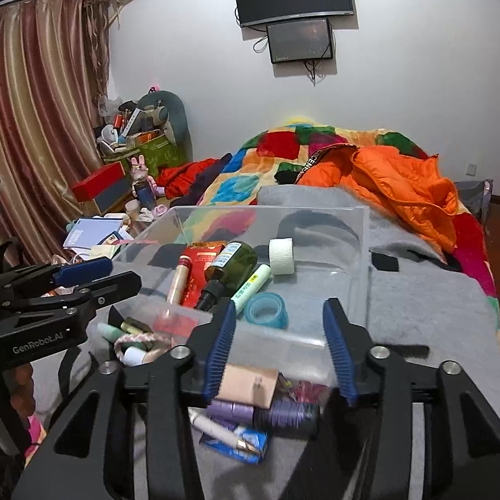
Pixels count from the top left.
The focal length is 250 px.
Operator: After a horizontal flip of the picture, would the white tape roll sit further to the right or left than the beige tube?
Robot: left
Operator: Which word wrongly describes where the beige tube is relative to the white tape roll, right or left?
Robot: right
